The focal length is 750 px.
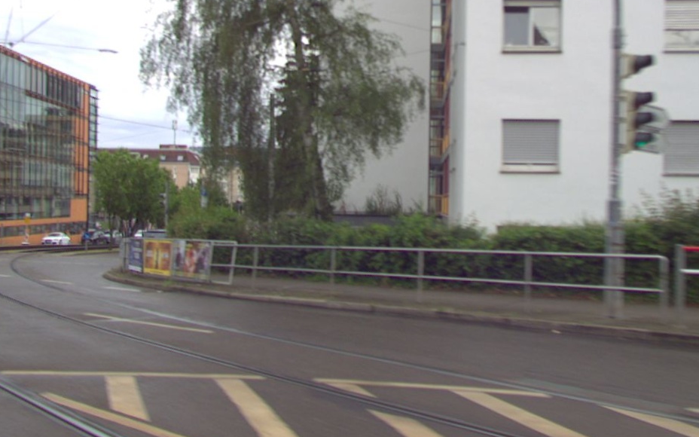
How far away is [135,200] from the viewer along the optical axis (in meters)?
53.0

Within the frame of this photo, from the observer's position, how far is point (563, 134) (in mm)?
17375

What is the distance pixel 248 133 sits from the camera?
21281mm

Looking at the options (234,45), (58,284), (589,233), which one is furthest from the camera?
(234,45)

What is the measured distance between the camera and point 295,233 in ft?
58.5

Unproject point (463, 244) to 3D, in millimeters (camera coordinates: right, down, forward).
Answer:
(1859, 405, 12233)

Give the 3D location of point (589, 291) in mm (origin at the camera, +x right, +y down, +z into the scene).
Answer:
(4142, 1218, 13060)

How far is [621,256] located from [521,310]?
2.96 m

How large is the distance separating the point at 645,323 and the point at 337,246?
319 inches

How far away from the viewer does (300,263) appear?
48.0ft

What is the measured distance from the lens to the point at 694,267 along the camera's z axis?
1221cm

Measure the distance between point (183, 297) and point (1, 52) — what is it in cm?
6651

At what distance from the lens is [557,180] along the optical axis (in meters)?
17.4

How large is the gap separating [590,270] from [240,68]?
1104 cm

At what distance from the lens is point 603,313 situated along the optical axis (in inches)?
419

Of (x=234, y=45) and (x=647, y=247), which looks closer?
(x=647, y=247)

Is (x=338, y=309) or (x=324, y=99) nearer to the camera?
(x=338, y=309)

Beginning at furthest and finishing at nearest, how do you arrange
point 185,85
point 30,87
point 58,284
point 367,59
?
point 30,87 > point 367,59 > point 185,85 > point 58,284

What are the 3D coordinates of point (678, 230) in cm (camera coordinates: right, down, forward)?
(536, 19, 1232)

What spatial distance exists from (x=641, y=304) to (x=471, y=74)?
7.70 meters

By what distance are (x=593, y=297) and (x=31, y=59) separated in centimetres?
7738

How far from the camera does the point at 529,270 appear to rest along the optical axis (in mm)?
14000

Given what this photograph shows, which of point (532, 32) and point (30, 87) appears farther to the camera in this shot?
point (30, 87)
